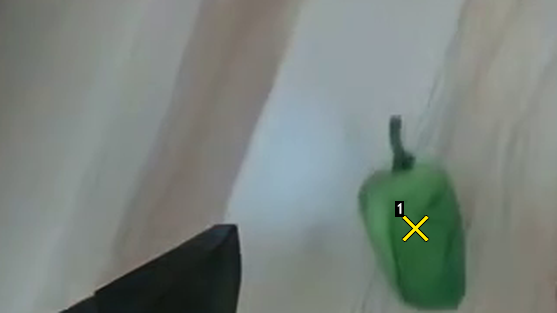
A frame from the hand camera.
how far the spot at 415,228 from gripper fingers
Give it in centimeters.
about 2.9 centimeters
